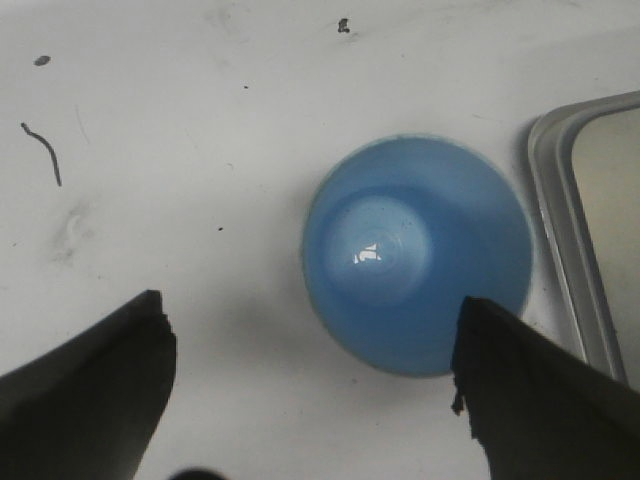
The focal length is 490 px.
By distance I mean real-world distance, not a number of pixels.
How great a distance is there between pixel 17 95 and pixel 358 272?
0.600 ft

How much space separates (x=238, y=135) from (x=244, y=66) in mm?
35

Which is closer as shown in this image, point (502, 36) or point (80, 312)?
point (80, 312)

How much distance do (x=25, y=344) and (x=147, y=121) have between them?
0.382ft

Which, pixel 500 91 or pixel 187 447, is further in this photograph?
pixel 500 91

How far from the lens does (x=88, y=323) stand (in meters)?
0.227

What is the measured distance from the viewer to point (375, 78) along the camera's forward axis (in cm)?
24.4

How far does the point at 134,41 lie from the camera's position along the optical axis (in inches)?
9.45

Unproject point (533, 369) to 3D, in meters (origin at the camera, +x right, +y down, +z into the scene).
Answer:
(0.036, 0.026, 0.084)

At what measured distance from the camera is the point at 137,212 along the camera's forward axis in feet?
0.764

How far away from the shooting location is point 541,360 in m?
0.082

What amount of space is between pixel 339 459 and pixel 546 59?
0.218m

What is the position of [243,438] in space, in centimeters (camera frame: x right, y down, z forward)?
(-3.5, 10.1, 22.6)

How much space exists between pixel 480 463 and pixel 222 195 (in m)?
0.174

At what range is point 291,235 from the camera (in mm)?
236

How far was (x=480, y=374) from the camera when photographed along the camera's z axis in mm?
102

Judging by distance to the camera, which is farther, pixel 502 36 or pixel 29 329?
pixel 502 36

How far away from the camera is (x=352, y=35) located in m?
0.246

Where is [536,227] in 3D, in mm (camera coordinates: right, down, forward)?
(105, 5, 240)

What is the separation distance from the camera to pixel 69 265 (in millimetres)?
229

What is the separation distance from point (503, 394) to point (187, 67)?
207 millimetres
